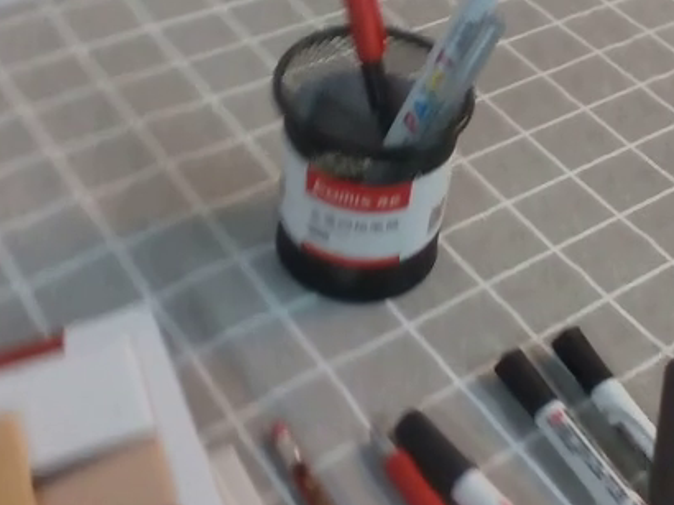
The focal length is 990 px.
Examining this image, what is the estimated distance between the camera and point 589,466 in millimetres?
418

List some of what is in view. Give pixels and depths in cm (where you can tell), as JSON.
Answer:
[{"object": "red pen", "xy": [364, 20], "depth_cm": 44.7}, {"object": "black mesh pen holder", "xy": [362, 199]}, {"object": "blue-grey pen", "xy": [443, 60], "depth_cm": 43.2}]

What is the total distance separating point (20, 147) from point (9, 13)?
12.8 centimetres

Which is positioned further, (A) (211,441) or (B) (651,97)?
(B) (651,97)

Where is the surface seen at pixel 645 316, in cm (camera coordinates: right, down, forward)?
(15.1, 3.1, 48.6)

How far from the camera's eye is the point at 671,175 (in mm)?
558

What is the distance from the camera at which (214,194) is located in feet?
1.73

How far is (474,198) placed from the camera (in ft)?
1.76

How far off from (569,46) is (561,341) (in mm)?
258

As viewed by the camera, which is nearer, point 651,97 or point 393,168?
point 393,168

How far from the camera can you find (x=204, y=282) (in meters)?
0.49

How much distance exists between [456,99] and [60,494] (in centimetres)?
22.6

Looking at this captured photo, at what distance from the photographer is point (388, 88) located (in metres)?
0.46

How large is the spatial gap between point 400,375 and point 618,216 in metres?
0.17

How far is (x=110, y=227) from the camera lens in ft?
1.67

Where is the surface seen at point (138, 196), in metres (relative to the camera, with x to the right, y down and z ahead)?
(-0.104, -0.029, 0.524)

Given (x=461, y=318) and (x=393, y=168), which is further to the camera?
(x=461, y=318)

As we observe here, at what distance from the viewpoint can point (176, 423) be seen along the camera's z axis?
0.39 m
